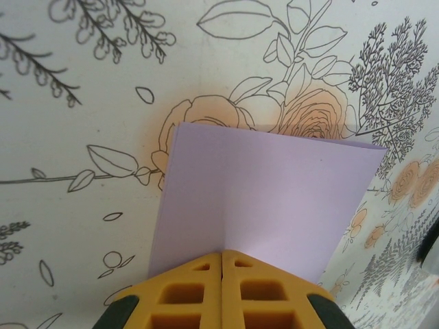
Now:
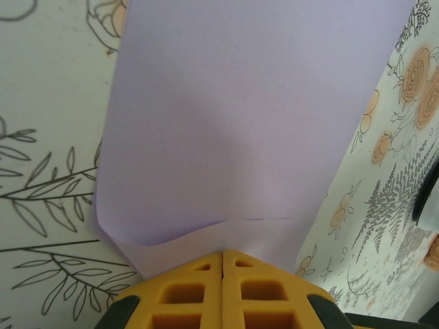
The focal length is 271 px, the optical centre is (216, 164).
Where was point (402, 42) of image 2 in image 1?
[387, 172]
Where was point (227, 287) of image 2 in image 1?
on the gripper
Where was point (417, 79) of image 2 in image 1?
[407, 182]
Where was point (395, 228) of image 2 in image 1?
[397, 274]
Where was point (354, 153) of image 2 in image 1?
[346, 251]
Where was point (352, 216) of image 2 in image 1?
[348, 286]
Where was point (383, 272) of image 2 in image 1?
[387, 306]
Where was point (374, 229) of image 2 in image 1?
[374, 284]
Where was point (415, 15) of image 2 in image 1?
[398, 152]
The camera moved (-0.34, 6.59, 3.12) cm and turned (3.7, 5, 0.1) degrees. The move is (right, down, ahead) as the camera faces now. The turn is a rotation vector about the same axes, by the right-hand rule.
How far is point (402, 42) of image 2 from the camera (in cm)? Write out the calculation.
Same point in image 1: (387, 172)
Lens distortion: small
Corrected for the turn = (387, 172) rotated by (-3.7, -5, -0.1) degrees = (356, 188)
Parallax in y = 188 - 42 = 146 px
Pixels from centre = 188 - 164 = 24 px
Depth = (focal length * move down - pixels from centre * move ahead) / parallax = (271 * 6.59 - 24 * 3.12) / 146 = (1785.89 - 74.88) / 146 = 1711.01 / 146 = 11.7 cm
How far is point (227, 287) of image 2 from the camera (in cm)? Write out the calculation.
Same point in image 1: it moves with the camera, so can't triangulate
Estimated depth ~ 6.6 cm
